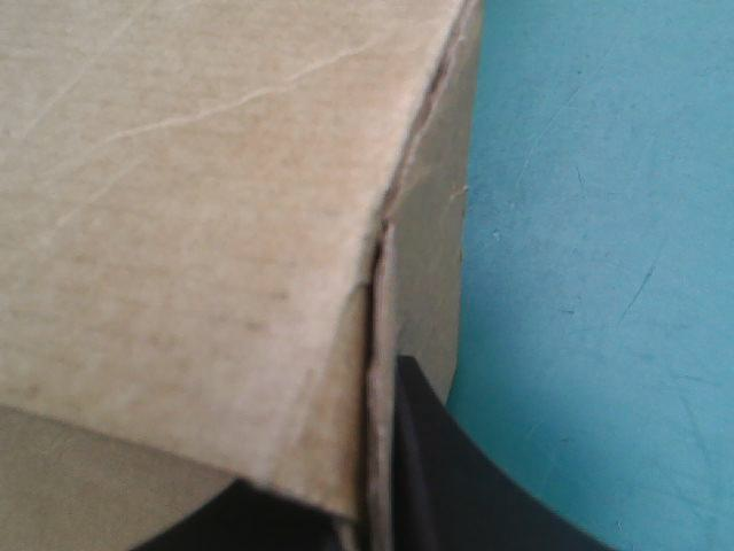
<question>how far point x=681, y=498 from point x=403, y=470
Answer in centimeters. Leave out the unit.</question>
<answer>20</answer>
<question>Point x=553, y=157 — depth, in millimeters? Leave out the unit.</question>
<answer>274</answer>
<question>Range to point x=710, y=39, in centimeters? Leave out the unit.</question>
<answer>27</answer>
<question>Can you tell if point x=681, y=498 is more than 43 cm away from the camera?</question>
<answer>No.</answer>
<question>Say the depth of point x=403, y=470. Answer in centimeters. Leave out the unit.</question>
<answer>8</answer>
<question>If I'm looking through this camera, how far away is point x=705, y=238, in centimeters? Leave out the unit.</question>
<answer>25</answer>
